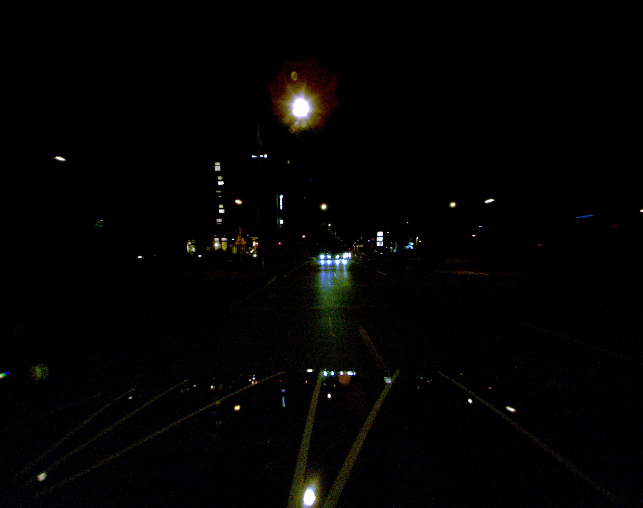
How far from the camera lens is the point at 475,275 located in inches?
507

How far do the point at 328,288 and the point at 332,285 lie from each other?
2.75ft

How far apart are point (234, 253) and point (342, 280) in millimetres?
33801

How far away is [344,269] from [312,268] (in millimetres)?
3368

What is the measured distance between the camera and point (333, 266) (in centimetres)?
2345

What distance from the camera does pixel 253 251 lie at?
138 feet

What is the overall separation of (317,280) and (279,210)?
3622 cm

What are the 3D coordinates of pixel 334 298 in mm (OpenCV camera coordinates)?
(404, 1512, 8189)

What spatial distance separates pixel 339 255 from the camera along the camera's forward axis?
47840mm

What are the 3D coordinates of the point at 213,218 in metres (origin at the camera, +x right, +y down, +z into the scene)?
(-22.08, -7.66, 45.86)

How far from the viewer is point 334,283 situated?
1190cm

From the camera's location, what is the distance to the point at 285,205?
2049 inches

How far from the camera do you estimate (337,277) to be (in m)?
14.7

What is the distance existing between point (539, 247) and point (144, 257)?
64.3m

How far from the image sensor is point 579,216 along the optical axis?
6439 millimetres

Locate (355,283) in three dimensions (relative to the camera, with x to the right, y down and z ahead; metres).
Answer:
(1.69, 1.40, 11.50)

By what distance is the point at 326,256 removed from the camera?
164ft
